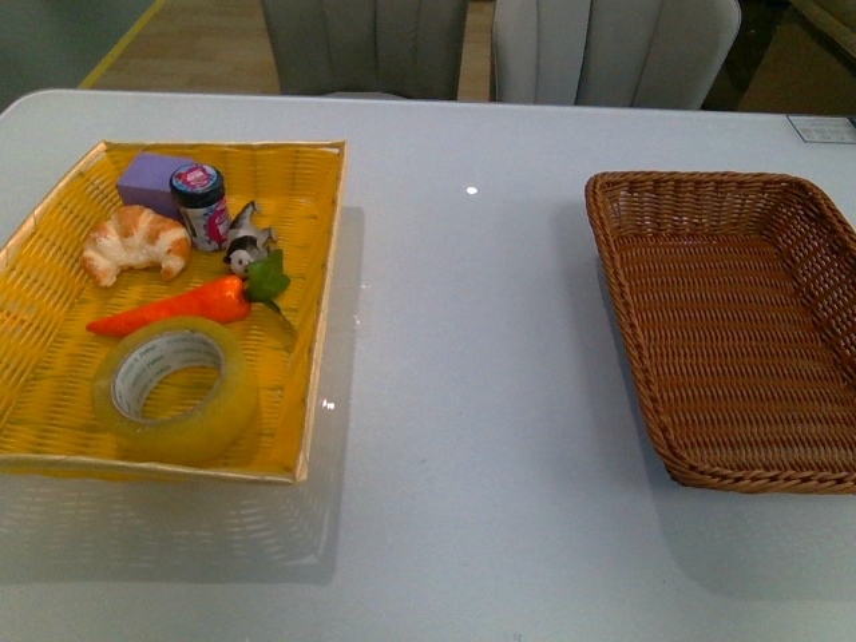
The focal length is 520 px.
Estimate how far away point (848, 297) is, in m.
0.490
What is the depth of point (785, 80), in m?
1.374
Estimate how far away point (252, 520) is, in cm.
38.9
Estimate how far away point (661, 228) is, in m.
0.580
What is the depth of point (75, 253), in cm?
52.8
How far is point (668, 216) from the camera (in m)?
0.579
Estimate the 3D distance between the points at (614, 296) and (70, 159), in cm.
58.3
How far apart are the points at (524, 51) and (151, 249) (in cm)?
79.1
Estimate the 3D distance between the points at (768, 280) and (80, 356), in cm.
67.7
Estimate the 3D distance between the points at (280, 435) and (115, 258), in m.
0.275
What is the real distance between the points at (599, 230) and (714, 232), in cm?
16.9
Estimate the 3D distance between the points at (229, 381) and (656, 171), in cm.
47.2
